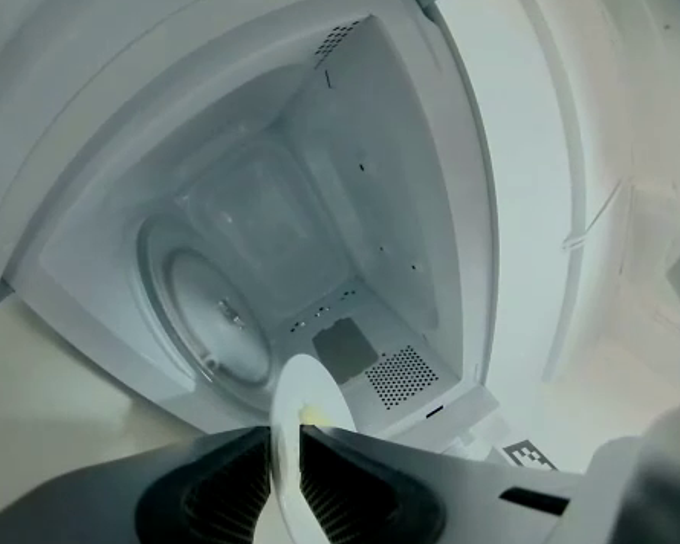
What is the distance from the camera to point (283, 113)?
0.24m

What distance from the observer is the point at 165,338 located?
0.11 meters

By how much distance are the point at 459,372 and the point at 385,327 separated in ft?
0.39

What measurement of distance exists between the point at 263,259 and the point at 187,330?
0.23 m

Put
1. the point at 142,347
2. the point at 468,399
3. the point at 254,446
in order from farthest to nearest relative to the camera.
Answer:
the point at 468,399
the point at 142,347
the point at 254,446

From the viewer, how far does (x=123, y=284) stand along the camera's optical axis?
0.10 meters

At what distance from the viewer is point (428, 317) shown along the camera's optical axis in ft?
0.81

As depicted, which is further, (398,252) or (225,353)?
(398,252)

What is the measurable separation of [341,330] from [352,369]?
0.07 metres

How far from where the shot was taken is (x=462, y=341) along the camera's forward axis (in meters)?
0.18

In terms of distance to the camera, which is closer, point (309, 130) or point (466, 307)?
point (466, 307)

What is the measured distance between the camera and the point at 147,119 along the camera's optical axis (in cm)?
6.1

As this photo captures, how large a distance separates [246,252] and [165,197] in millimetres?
143

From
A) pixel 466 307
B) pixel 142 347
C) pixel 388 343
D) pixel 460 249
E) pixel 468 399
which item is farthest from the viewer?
pixel 388 343

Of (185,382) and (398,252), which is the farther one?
(398,252)

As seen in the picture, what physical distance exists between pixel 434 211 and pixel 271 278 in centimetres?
29.4

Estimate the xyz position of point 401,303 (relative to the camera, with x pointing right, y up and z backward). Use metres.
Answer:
(0.082, -0.040, -0.308)

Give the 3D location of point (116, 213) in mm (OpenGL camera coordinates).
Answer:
(-157, 52, -121)

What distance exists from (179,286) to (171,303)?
2.8 centimetres

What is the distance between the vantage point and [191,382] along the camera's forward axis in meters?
0.12

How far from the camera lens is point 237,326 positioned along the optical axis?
8.70 inches

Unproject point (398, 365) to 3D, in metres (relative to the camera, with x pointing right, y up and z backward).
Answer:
(0.072, -0.109, -0.262)

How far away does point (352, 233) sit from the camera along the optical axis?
1.146 feet
